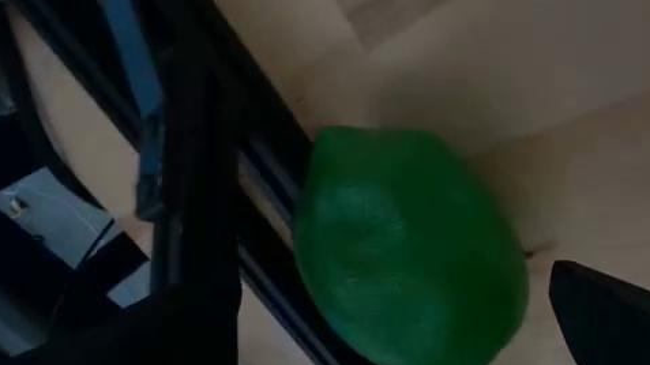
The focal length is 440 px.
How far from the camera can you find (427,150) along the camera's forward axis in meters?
0.126

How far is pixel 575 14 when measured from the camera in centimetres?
11.3

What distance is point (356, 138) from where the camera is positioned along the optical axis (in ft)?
0.435

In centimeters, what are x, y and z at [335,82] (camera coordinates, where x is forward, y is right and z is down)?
(16.4, 0.4, -3.7)

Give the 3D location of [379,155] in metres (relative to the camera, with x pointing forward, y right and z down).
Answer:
(0.124, 0.015, -0.007)

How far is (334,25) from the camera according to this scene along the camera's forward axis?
153 mm

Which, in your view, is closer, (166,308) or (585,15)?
(166,308)

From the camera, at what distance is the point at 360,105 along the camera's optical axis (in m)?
0.164

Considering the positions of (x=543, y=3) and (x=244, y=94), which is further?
(x=244, y=94)

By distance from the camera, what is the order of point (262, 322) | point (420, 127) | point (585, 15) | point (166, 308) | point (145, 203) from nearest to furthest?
point (166, 308) → point (585, 15) → point (145, 203) → point (420, 127) → point (262, 322)

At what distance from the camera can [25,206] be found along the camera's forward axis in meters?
0.353

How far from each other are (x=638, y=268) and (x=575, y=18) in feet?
0.288

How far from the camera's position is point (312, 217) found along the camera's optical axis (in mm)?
130

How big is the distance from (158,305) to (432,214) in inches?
2.79

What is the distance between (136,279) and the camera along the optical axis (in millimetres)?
355

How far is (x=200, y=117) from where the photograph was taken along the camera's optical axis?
14.7cm

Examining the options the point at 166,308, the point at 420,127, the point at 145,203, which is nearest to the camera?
the point at 166,308

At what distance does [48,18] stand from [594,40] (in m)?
0.198

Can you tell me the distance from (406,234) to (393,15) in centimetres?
7.1

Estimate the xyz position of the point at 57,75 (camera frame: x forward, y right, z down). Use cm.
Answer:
(25.4, -14.4, -5.8)

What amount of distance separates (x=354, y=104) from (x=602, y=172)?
0.087m

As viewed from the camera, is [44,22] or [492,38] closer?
[492,38]

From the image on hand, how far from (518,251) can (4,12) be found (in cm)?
26.4
